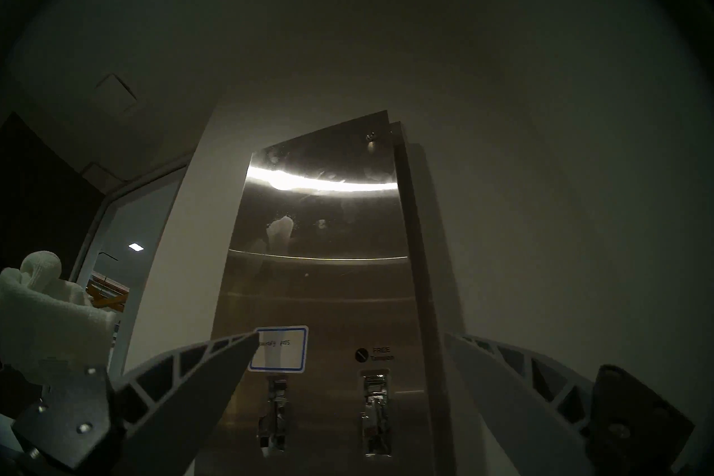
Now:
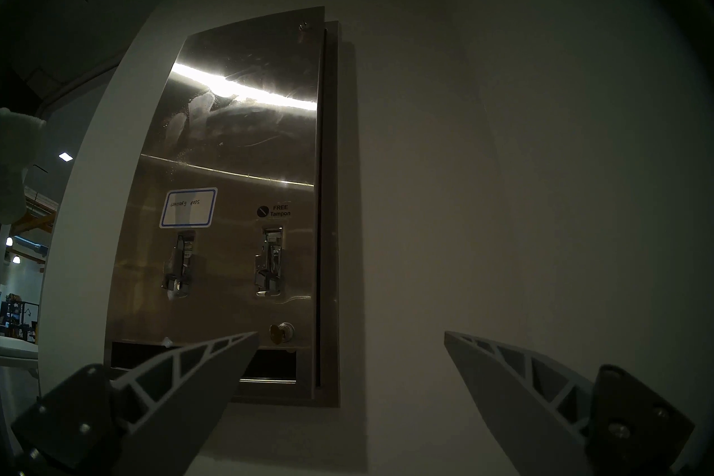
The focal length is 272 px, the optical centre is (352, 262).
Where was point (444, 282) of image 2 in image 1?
hidden
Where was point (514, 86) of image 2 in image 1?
[601, 164]
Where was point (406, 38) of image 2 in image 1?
[475, 129]
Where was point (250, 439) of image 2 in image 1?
out of view
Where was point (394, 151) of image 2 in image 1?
[492, 260]
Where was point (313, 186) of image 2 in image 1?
[416, 326]
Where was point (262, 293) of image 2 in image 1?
[371, 455]
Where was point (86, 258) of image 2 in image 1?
hidden
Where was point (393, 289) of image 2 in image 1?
hidden
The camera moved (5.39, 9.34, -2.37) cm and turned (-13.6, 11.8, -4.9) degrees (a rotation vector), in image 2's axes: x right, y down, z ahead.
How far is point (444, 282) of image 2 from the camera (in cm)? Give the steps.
Match in image 1: hidden, so can't triangulate
Depth by eye ≈ 35.8 cm
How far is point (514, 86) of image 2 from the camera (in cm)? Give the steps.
Match in image 1: (601, 164)
Lens distortion: too large to triangulate
Depth by eye ≈ 43.2 cm
